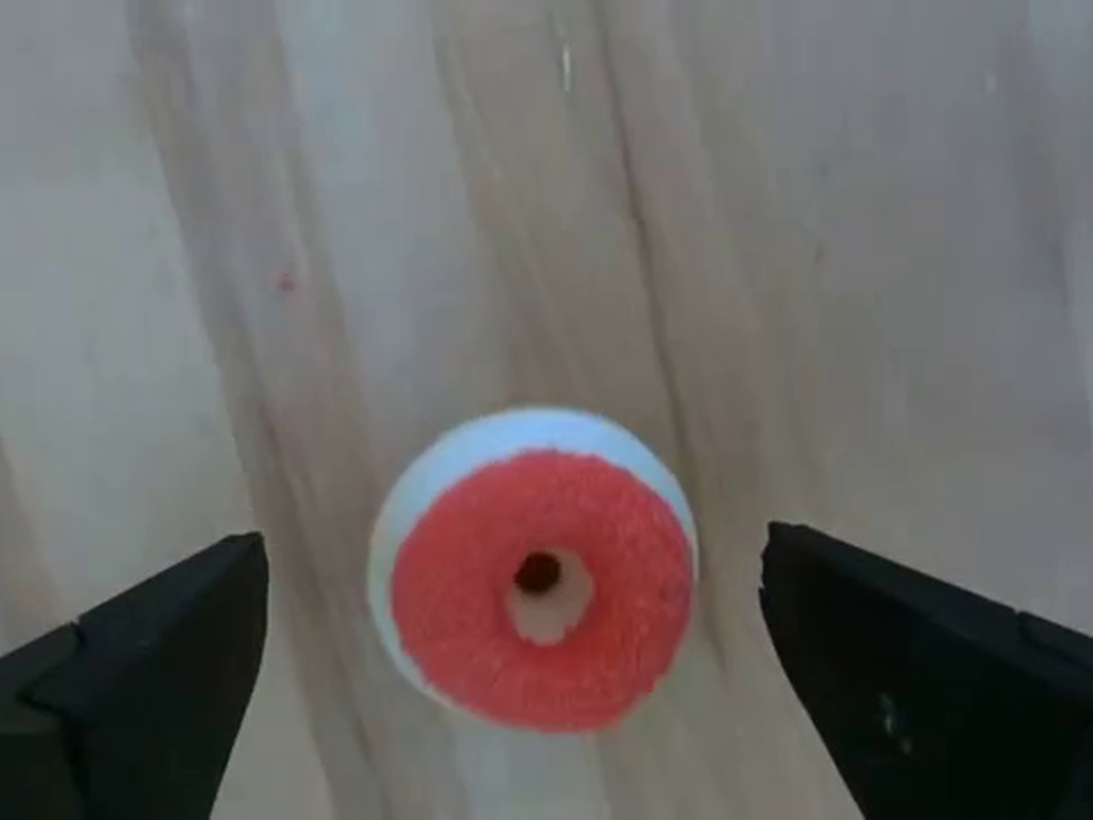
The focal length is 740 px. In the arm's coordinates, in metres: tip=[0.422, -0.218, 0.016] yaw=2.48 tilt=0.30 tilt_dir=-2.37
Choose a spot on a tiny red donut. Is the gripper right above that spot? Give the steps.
Tiny red donut: pixel (549, 499)
Spot straight below the gripper: (508, 545)
Gap right in the picture ≈ 0.006 m
Gap up in the picture ≈ 0.007 m
Picture right, in the arm's axes = (cos(yaw), sin(yaw)) = (cos(2.48), sin(2.48)) = (-0.789, 0.614)
Picture up, in the arm's axes = (-sin(yaw), cos(yaw)) = (-0.614, -0.789)
Move = gap right × picture right + gap up × picture up = 0.006 × (-0.789, 0.614) + 0.007 × (-0.614, -0.789) = (-0.009, -0.002) m
New position = tip + move = (0.422, -0.218) + (-0.009, -0.002) = (0.413, -0.220) m
Distance to move = √((-0.009)² + (-0.002)²) = 0.009 m
Lined up (within 0.02 m)? 0.009 < 0.02, so yes
